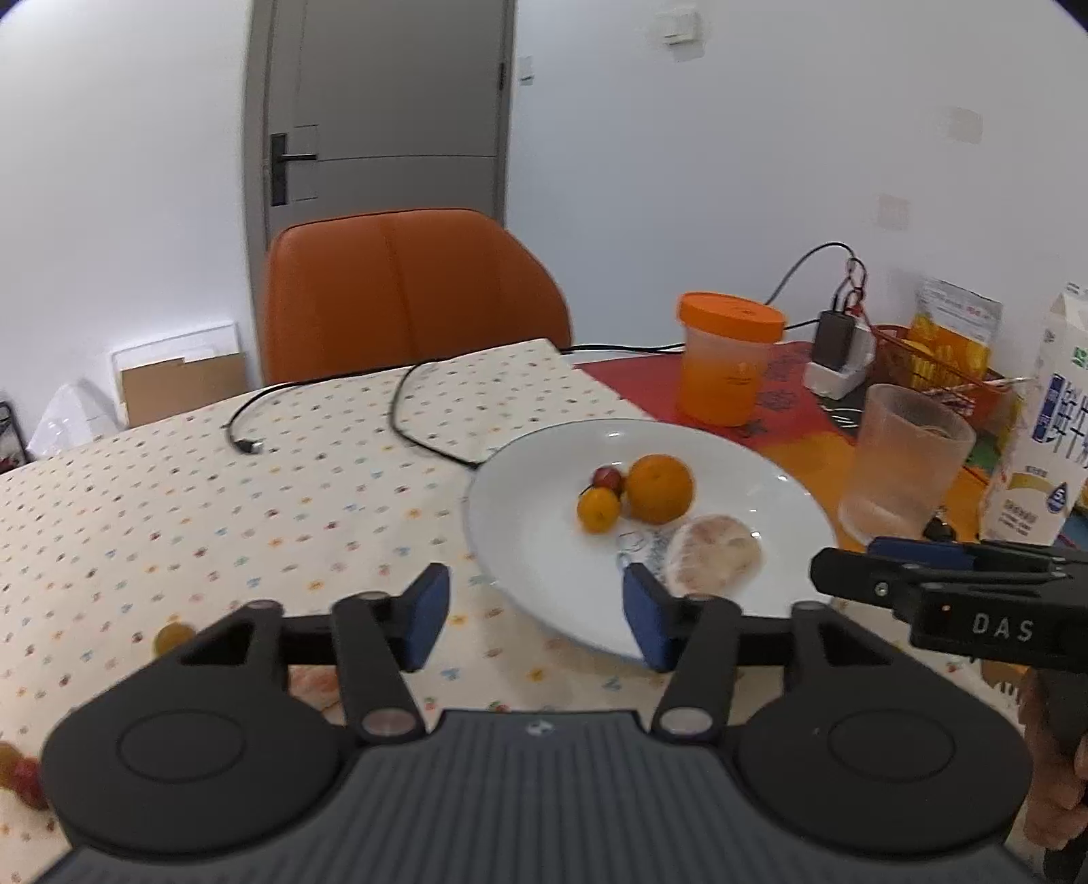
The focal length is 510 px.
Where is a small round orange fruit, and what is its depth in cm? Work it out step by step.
Pixel: (597, 511)
Edges: (598, 486), (598, 534)
Size in pixels = 534 - 486 = 48 px
Physical size ≈ 2.8 cm
Distance from the camera = focal length · physical size / size in pixels = 510 · 2.8 / 48 = 29.8 cm
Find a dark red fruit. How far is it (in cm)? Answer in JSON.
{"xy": [607, 478], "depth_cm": 30.7}
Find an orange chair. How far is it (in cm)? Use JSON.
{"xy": [409, 293], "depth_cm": 66.3}
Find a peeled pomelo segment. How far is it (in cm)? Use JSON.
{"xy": [715, 555], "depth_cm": 25.9}
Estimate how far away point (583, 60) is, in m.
1.086
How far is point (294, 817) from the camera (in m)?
0.039
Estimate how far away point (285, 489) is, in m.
0.320
